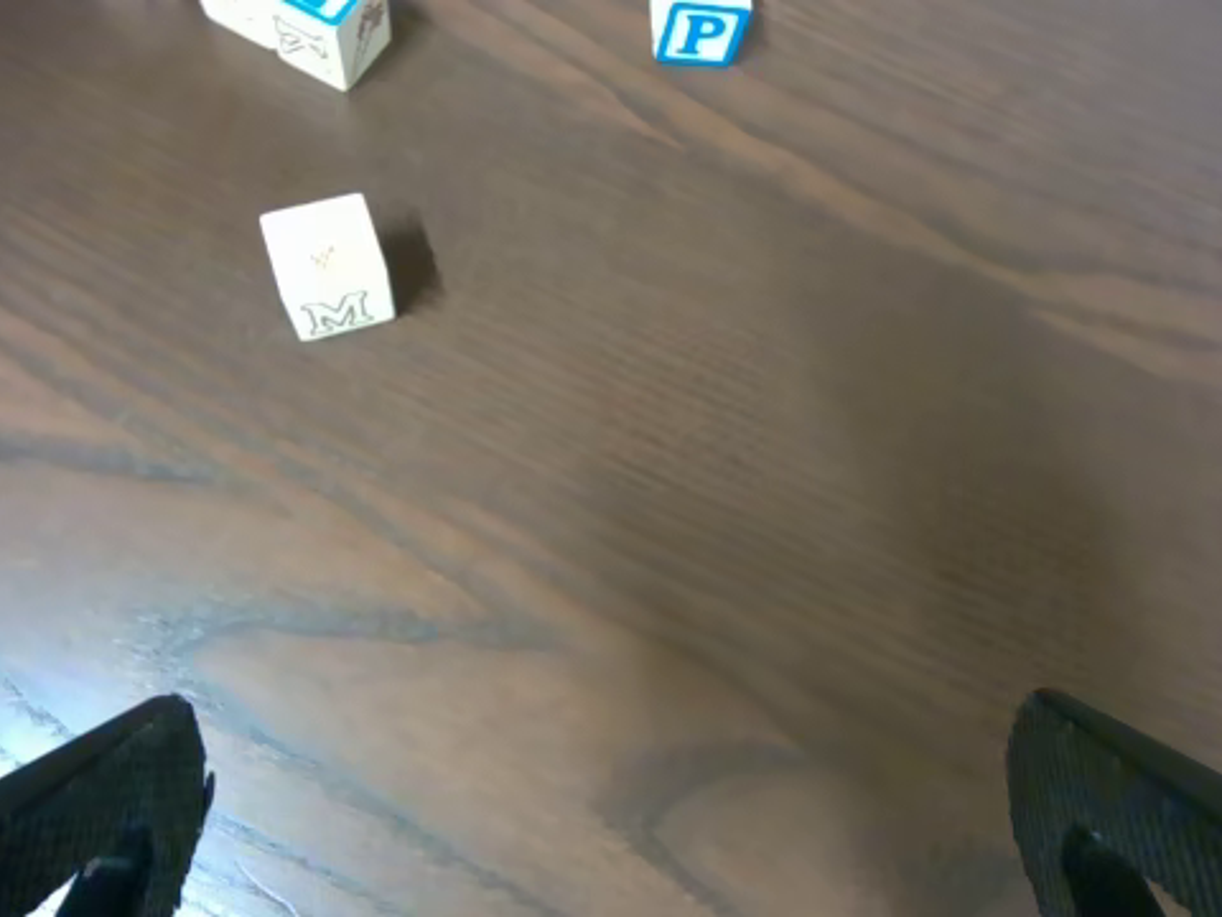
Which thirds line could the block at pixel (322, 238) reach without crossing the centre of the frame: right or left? left
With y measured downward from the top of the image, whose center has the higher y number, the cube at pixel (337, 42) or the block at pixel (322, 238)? the block
